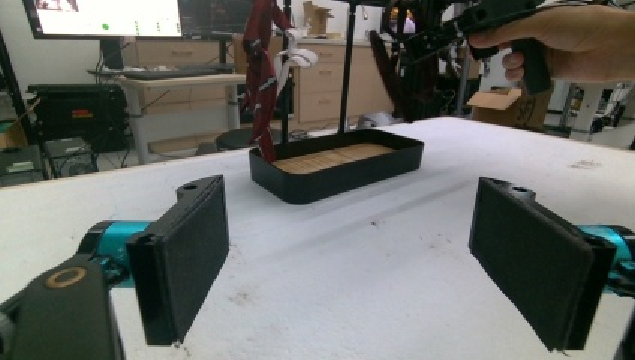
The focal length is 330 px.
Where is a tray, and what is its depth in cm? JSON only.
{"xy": [321, 174], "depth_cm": 29.7}
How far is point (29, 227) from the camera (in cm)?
24.8
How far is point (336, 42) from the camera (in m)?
2.963
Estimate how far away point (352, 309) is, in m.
0.178
